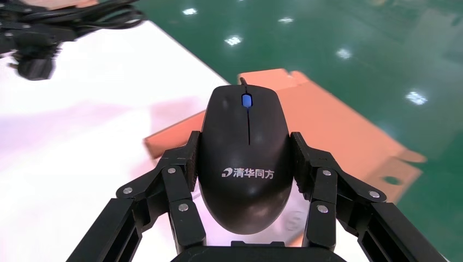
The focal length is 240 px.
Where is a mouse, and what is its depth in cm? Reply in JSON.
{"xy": [245, 176], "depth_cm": 12.4}
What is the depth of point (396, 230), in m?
0.083
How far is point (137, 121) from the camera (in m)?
0.441
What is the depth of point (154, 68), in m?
0.553
